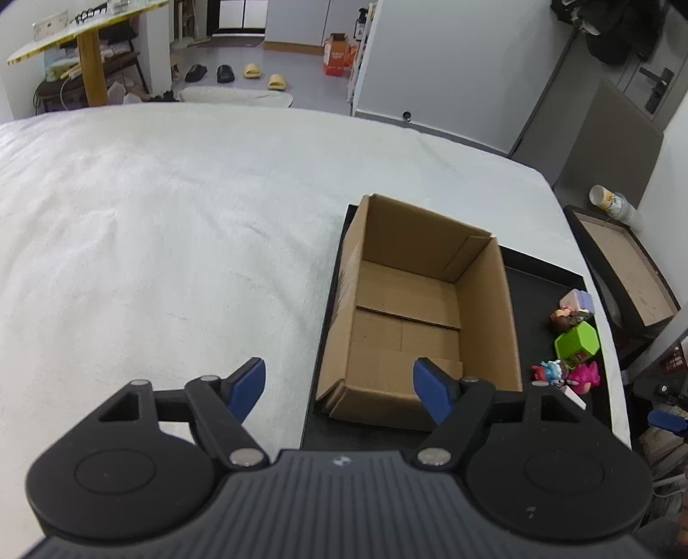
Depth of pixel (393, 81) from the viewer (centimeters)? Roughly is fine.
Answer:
The depth is 133 centimetres.
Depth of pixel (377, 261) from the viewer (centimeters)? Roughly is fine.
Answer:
The depth is 37 centimetres.
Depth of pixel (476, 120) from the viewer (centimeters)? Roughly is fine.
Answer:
The depth is 143 centimetres.
